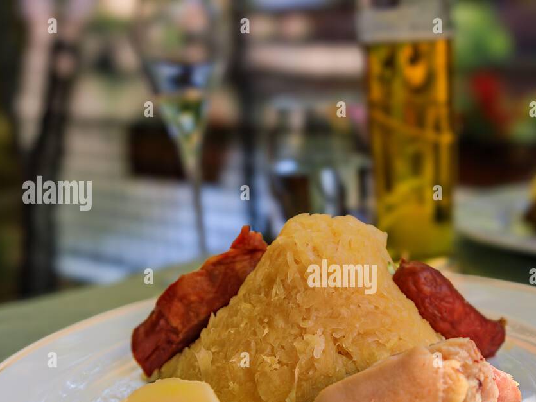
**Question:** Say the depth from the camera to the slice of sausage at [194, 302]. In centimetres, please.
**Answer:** 55 cm

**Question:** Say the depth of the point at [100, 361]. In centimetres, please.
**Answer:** 57 cm

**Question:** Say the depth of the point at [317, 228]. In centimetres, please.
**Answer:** 54 cm

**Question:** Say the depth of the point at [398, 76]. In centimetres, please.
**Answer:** 78 cm

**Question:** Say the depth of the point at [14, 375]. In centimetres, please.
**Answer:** 54 cm

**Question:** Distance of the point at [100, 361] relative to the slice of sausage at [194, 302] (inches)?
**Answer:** 2 in

